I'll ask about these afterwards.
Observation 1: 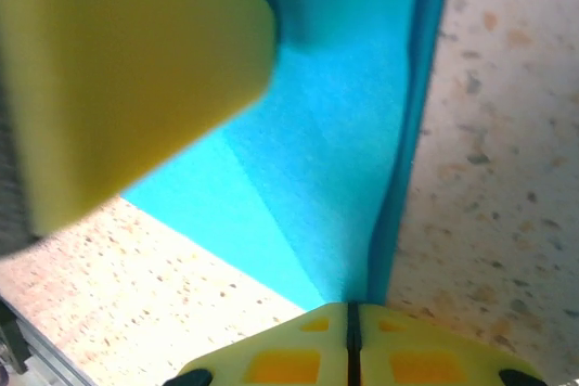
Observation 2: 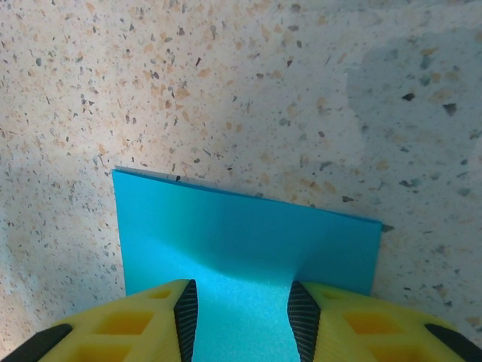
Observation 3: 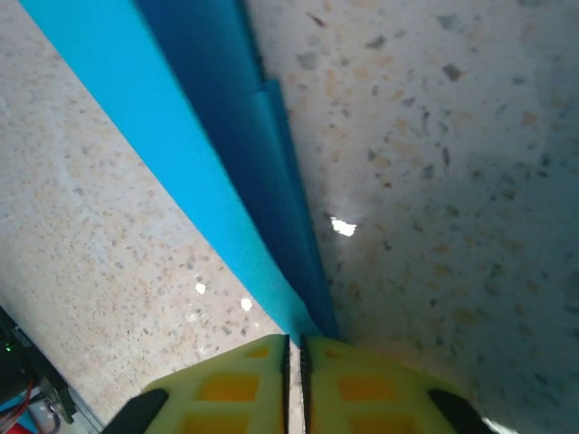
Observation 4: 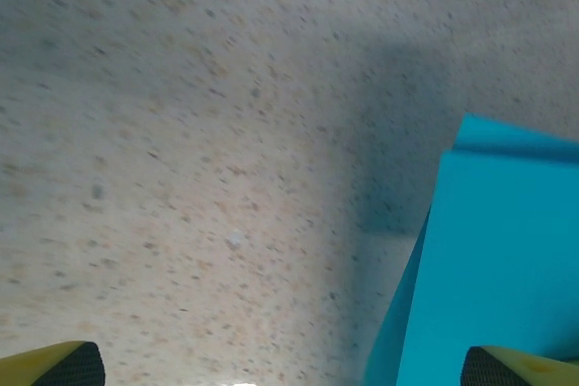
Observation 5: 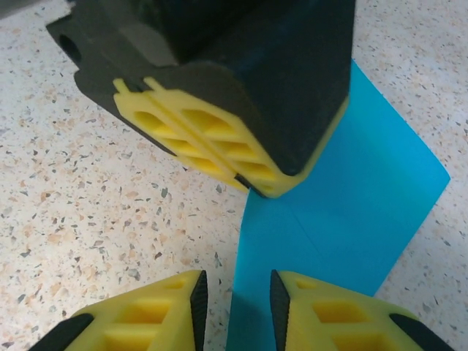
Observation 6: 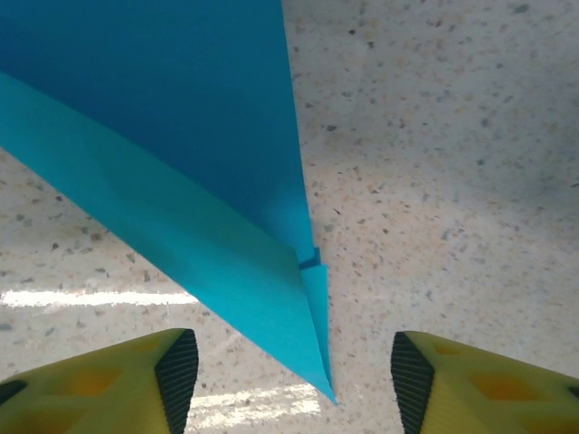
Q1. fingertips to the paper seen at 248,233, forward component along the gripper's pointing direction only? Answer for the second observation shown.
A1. Approximately 9mm

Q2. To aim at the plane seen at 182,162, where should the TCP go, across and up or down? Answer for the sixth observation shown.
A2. Left: 33mm and up: 40mm

